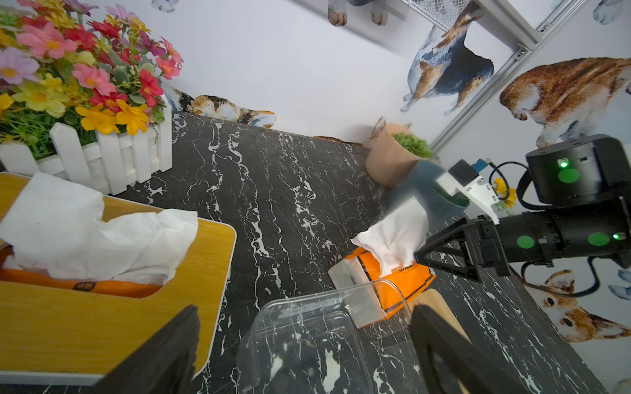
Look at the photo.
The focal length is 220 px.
Prompt: How much farther forward along the gripper's pointing direction is the tissue box located at (358, 268) than the fingertips? [millimetres] Number only.
Response: 183

Prompt: Does the tissue box located at (358, 268) appear on the right-hand side relative to the gripper? (Y/N)
Response: Y

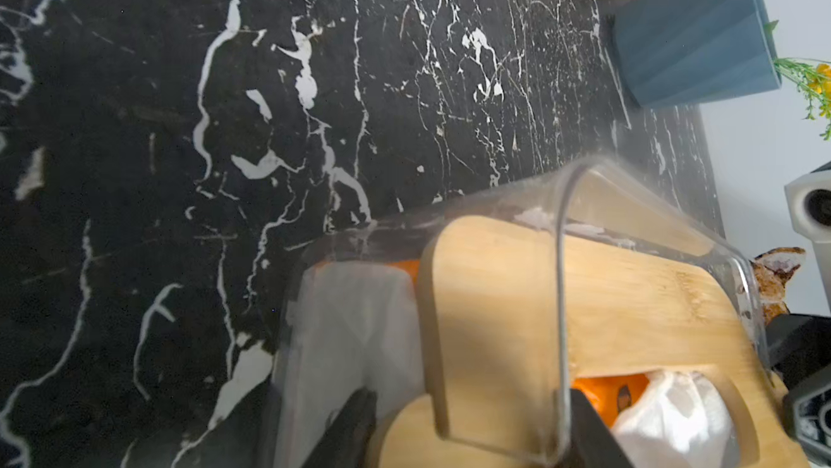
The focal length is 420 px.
Prompt: How much farther forward along the gripper's pointing direction is the blue pot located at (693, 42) than the fingertips? [millimetres] Number only.
Response: 314

Prompt: Does the blue pot appear on the right-hand side relative to the gripper? (Y/N)
Response: Y

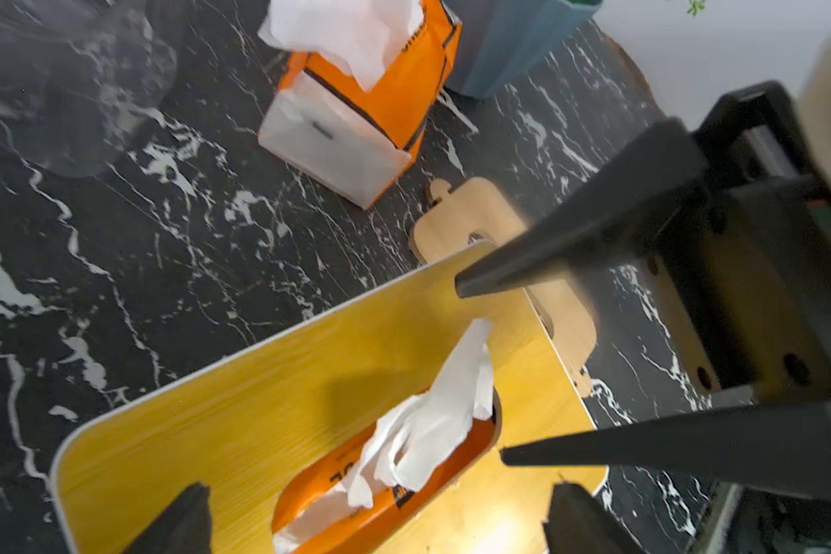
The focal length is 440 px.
Prompt: How much farther forward along the gripper's pointing direction is the white tissue located at (346, 12) than the fingertips? [millimetres] Number only.
Response: 241

Prompt: Does the orange pack located at (346, 133) appear on the right-hand side relative to the gripper? (Y/N)
Response: N

